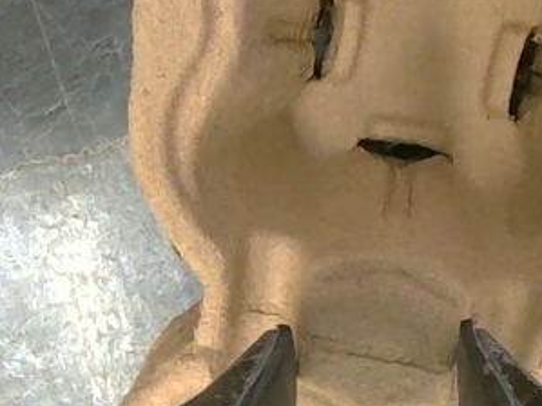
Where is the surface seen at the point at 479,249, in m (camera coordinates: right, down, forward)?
(0.044, 0.010, 0.159)

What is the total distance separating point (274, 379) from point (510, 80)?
0.09 metres

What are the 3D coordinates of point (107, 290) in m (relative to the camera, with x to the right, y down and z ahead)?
(-0.047, 0.026, 0.239)

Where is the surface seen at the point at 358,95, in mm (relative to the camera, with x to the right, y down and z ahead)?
(20, -24, 177)

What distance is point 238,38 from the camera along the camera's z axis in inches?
5.57

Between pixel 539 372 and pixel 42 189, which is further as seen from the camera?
pixel 42 189

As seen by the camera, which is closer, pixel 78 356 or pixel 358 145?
pixel 358 145

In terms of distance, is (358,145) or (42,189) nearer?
(358,145)

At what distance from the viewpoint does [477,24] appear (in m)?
0.17

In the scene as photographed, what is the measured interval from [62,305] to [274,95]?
112mm

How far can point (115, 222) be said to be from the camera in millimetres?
233

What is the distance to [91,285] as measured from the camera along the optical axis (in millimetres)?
239

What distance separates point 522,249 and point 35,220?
14.2 cm

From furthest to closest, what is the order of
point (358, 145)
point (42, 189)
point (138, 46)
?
point (42, 189)
point (358, 145)
point (138, 46)

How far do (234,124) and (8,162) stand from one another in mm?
100

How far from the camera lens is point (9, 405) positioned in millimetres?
251

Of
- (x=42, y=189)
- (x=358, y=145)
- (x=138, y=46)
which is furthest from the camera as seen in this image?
(x=42, y=189)

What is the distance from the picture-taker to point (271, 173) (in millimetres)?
166

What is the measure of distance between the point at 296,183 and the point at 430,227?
0.03m

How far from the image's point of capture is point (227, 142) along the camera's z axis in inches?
6.09

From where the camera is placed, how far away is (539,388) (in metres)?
0.10

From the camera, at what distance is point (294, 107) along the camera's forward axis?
0.569ft

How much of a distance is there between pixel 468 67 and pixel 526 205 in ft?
0.11
